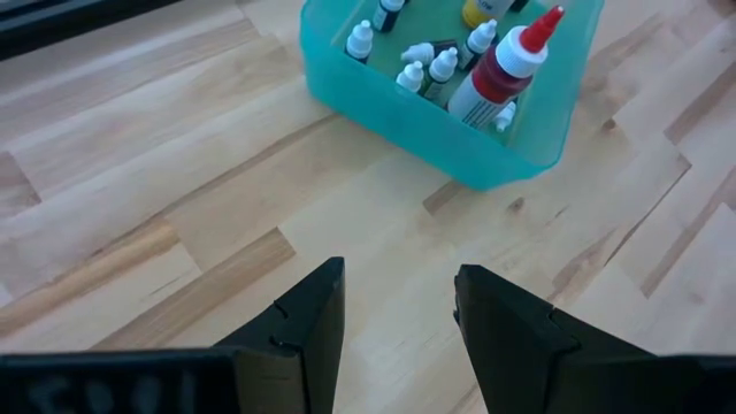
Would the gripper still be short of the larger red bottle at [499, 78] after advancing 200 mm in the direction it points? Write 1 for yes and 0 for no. 0
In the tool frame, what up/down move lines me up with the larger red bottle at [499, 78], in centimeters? up 5.4 cm
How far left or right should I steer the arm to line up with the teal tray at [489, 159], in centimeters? right 6.7 cm
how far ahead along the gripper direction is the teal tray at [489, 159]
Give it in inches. about 5.7 in
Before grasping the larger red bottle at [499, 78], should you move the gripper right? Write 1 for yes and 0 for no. 1
